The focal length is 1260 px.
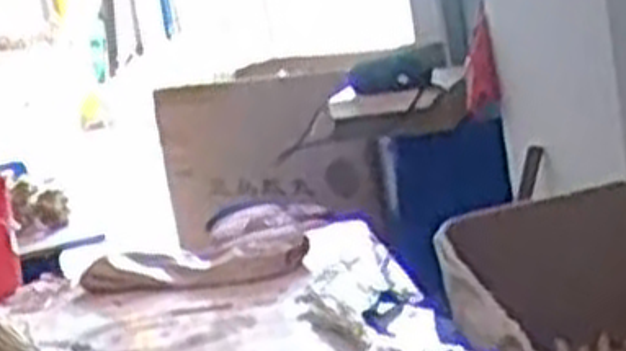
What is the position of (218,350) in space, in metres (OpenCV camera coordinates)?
(-0.111, 0.205, 1.481)

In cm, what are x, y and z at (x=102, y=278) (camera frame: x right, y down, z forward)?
(-32.4, 15.9, 192.6)

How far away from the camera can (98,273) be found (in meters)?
1.932

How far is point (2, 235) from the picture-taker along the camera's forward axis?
1982mm

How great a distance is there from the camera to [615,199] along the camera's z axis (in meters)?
1.423

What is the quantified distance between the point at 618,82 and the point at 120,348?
2.313 ft

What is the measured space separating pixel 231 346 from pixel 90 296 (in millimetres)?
494

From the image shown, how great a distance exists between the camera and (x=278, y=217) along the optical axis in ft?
9.262

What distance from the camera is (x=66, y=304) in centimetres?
190.7

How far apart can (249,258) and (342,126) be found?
4.037 ft

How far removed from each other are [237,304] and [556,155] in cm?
56.1

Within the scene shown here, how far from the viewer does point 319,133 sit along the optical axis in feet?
8.745

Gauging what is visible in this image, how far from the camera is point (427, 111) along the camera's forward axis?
2.796 metres

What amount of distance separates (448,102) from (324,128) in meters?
0.263

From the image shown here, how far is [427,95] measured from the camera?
8.993 feet

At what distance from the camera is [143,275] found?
1889 millimetres

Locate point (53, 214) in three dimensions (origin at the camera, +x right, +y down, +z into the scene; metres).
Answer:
(-0.484, 0.073, 2.329)

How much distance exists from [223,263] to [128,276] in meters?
0.170
